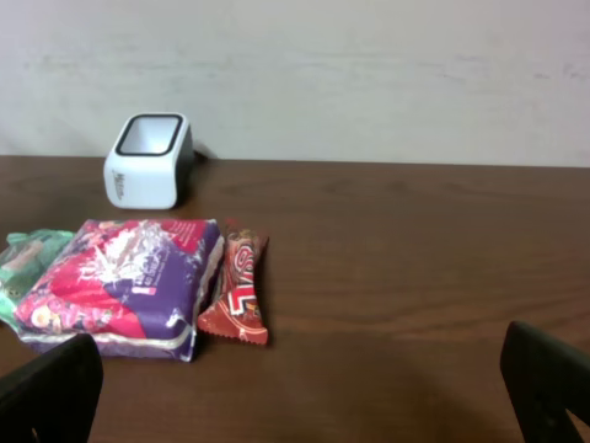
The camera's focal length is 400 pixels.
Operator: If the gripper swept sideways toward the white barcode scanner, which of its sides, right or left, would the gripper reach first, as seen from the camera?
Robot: Right
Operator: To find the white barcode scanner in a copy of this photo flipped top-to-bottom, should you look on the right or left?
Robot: Left
